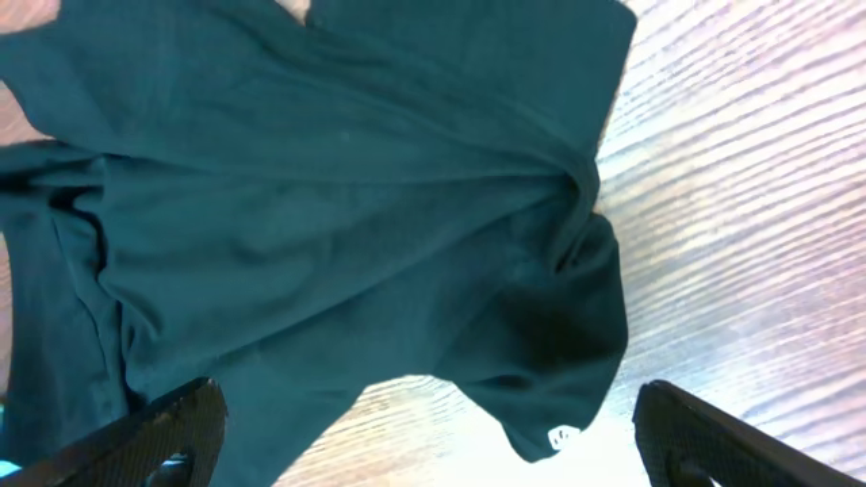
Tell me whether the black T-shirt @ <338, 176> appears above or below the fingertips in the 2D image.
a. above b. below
a.
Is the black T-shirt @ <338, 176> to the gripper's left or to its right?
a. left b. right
a.
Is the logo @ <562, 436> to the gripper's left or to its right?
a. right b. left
a.
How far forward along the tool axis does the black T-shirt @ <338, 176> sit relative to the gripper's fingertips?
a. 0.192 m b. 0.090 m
a.
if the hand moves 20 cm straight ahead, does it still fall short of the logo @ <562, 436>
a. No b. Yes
a.
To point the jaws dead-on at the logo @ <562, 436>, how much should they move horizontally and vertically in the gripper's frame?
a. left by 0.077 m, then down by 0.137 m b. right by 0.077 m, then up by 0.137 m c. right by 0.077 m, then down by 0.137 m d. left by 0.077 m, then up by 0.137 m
c.
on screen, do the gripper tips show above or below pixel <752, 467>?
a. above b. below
a.
